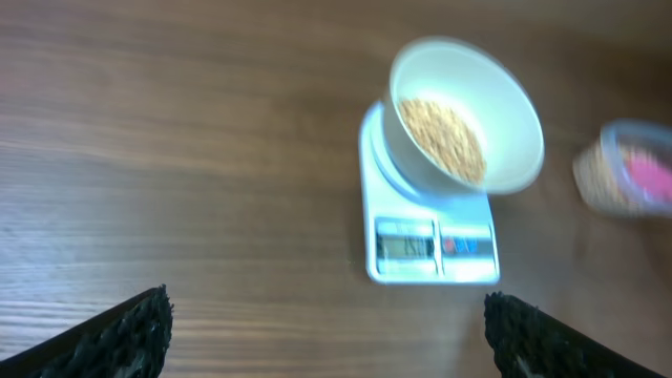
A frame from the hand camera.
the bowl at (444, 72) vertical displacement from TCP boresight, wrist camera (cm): up 2
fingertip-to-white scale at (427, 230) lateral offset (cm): right 9
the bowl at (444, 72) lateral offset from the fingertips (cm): right 12
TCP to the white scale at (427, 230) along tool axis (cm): 23
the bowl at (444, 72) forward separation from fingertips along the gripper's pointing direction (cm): 32
